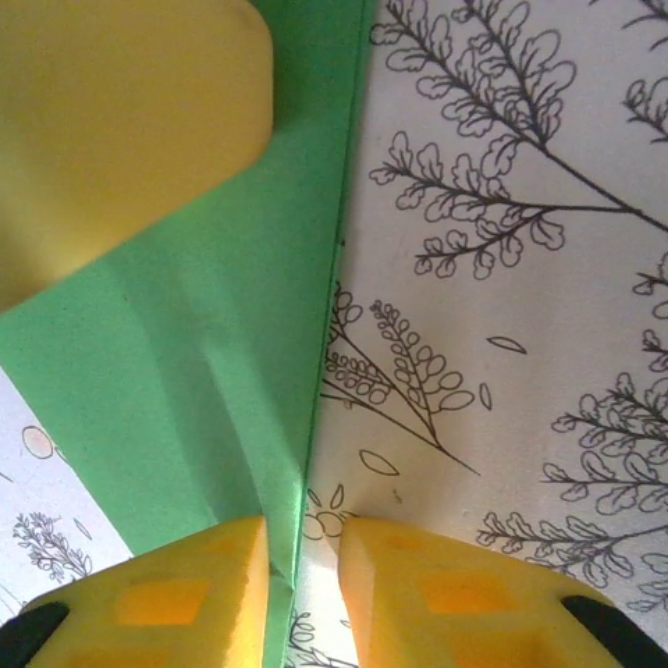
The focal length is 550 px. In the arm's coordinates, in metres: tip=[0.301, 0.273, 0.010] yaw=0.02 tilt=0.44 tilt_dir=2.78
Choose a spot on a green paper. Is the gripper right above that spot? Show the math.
Green paper: pixel (167, 365)
Going straight down, the gripper lands at: (313, 539)
Gap right in the picture ~ -0.026 m
Gap up in the picture ~ 0.029 m
Picture right, in the arm's axes = (cos(yaw), sin(yaw)) = (cos(0.02), sin(0.02)) = (1.000, 0.020)
Picture up, in the arm's axes = (-sin(yaw), cos(yaw)) = (-0.020, 1.000)
Move = gap right * picture right + gap up * picture up = -0.026 * (1.000, 0.020) + 0.029 * (-0.020, 1.000) = (-0.027, 0.028) m
Goal = tip + move = (0.301, 0.273) + (-0.027, 0.028) = (0.274, 0.301) m
Length of the move = sqrt((-0.027)**2 + 0.028**2) = 0.039 m
Lined up (within 0.02 m)? 0.039 >= 0.02, so no
